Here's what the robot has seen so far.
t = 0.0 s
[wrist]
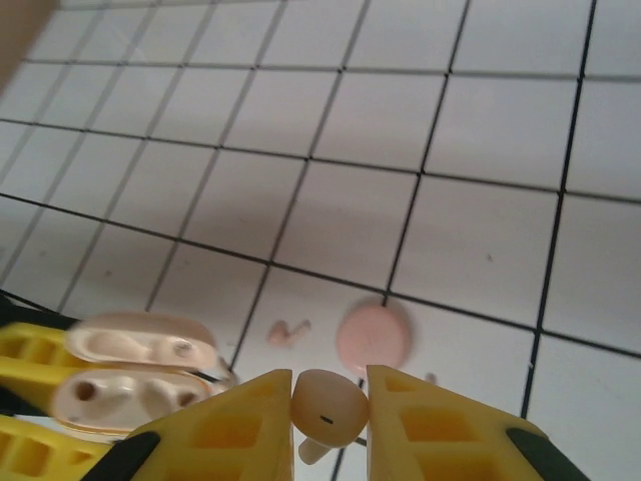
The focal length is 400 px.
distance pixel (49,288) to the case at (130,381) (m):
0.323
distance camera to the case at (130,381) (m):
0.141
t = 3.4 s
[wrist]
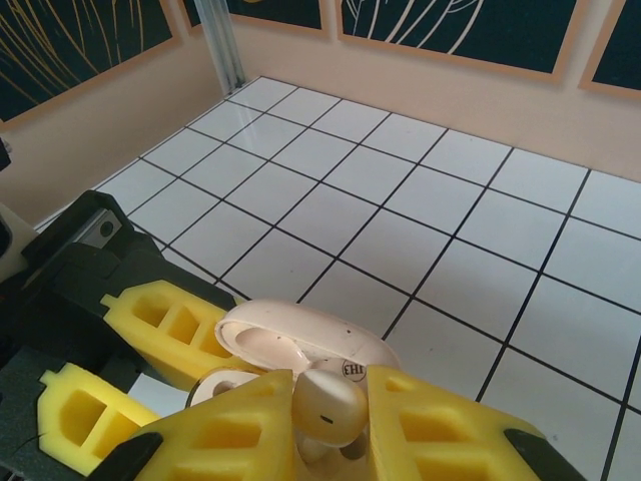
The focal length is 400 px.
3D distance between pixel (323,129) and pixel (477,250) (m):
0.325
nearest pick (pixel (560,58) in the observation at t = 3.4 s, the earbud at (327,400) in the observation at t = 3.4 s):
earbud at (327,400) in the observation at t = 3.4 s
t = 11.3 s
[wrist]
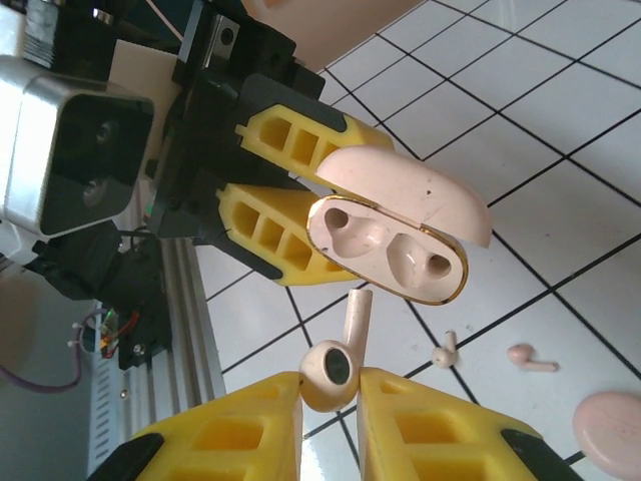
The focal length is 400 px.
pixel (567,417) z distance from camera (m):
0.264
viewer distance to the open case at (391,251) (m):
0.123
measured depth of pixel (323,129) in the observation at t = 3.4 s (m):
0.646
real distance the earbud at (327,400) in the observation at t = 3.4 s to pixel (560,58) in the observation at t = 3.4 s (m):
0.528
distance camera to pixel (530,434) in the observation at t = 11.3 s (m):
0.061
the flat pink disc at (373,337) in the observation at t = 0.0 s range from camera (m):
0.261
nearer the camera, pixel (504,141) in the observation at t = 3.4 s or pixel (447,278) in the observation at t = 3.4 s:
pixel (447,278) in the observation at t = 3.4 s
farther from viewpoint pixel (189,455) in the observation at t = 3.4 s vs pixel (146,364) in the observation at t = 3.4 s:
pixel (146,364) in the observation at t = 3.4 s
